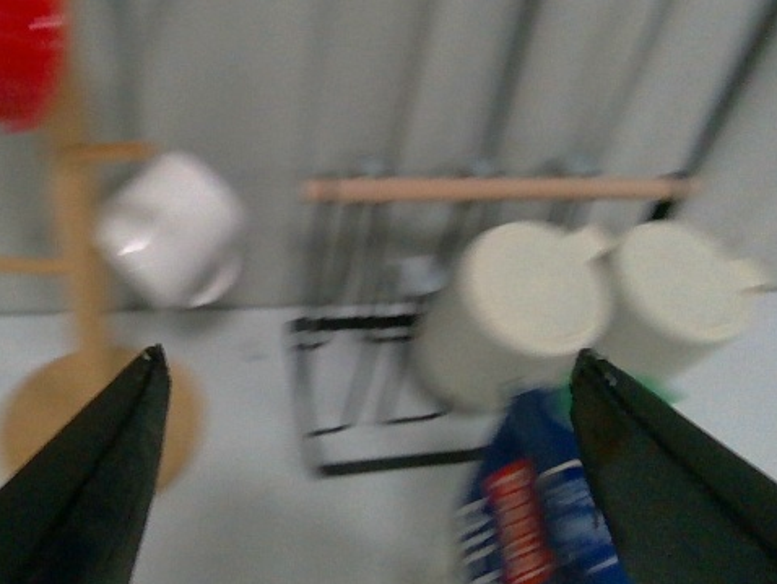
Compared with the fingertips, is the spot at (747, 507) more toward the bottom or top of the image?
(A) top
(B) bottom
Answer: B
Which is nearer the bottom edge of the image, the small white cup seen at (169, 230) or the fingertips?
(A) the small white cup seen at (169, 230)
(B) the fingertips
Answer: B
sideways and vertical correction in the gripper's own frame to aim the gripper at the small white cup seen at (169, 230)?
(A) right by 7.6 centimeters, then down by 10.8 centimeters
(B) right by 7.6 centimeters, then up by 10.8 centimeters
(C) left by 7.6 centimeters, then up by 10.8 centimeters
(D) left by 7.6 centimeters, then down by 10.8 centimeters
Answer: D
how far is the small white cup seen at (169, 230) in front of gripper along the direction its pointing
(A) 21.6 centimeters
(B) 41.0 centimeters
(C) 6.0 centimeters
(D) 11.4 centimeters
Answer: A
